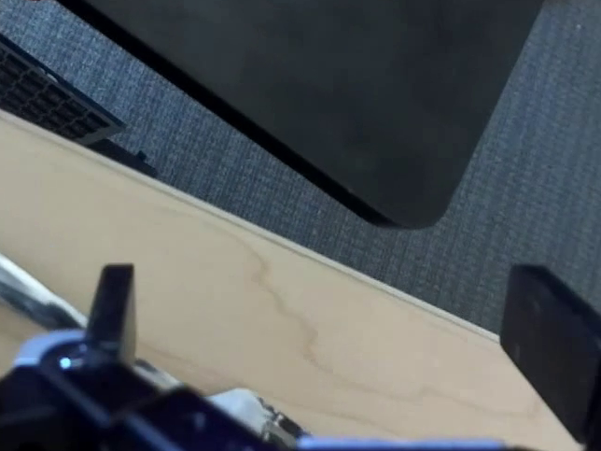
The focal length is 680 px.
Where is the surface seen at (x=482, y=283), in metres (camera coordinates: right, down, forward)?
(0.297, 0.096, 1.207)

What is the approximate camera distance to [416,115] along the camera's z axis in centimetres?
27.9

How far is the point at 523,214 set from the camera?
124.9 centimetres

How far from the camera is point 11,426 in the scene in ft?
0.34

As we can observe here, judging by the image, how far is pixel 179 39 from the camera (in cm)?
23.5

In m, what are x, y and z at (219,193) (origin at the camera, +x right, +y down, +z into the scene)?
(-0.120, -0.047, 1.005)

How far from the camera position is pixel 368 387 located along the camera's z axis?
0.756 feet

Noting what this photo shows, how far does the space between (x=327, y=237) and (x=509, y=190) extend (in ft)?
1.17

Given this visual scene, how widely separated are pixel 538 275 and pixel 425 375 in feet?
0.31

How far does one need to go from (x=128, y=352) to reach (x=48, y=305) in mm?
54

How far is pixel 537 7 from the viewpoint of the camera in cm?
31.2

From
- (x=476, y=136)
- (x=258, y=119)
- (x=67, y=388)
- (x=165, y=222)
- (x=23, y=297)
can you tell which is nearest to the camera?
(x=67, y=388)

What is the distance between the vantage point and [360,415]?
0.749 feet

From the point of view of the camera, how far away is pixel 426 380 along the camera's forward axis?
9.50 inches

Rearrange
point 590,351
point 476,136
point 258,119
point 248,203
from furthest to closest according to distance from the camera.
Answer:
1. point 248,203
2. point 476,136
3. point 258,119
4. point 590,351

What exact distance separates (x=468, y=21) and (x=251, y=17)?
98mm

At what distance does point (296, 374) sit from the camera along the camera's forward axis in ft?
0.72

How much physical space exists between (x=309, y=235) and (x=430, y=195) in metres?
0.79

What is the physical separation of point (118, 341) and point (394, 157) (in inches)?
6.75

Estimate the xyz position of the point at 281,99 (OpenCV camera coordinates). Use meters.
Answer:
(-0.008, -0.046, 0.252)

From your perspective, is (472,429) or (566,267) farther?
(566,267)

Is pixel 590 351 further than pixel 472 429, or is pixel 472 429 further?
pixel 472 429

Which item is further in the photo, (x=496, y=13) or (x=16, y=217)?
(x=496, y=13)
